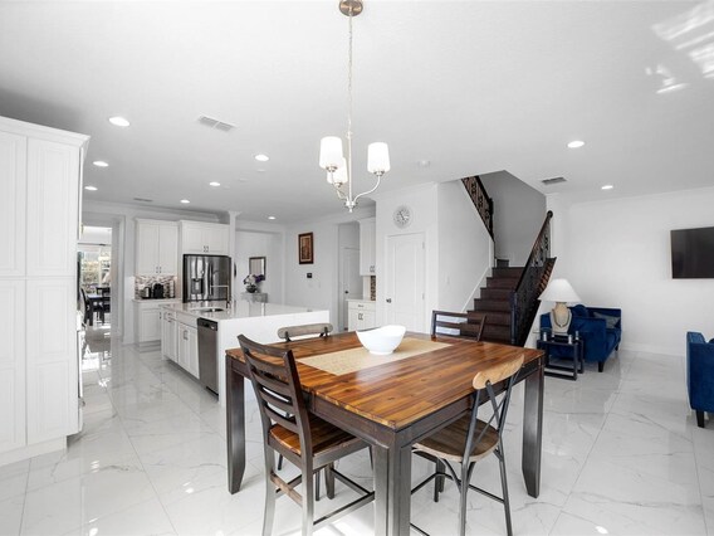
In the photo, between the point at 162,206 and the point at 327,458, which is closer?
the point at 327,458

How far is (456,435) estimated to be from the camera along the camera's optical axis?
5.83ft

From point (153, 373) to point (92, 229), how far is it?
7.98 m

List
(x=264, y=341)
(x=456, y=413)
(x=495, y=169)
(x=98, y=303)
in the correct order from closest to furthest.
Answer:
(x=456, y=413) < (x=264, y=341) < (x=495, y=169) < (x=98, y=303)

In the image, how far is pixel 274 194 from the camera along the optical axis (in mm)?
5762

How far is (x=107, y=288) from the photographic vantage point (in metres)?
10.1

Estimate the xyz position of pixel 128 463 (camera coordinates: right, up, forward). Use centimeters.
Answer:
(-158, -135, 245)

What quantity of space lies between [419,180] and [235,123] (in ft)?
8.76

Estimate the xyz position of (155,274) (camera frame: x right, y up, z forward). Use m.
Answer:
(-3.81, -0.13, 6.67)

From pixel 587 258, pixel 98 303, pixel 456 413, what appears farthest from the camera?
pixel 98 303

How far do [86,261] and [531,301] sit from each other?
12.5 metres

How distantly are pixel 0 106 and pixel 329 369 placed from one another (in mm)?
3309

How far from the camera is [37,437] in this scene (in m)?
2.52

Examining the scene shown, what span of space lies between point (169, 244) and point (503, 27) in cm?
673

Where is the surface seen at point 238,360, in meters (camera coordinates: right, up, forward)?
(-0.68, -0.53, 2.01)

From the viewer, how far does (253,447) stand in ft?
8.84

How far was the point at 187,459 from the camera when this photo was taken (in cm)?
249

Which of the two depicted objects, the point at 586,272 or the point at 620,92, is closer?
the point at 620,92

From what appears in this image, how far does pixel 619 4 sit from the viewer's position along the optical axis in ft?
5.57

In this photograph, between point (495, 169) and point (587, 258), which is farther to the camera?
point (587, 258)

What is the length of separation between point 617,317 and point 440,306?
319 cm

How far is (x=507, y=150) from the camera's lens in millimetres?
3687

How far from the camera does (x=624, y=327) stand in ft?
19.7
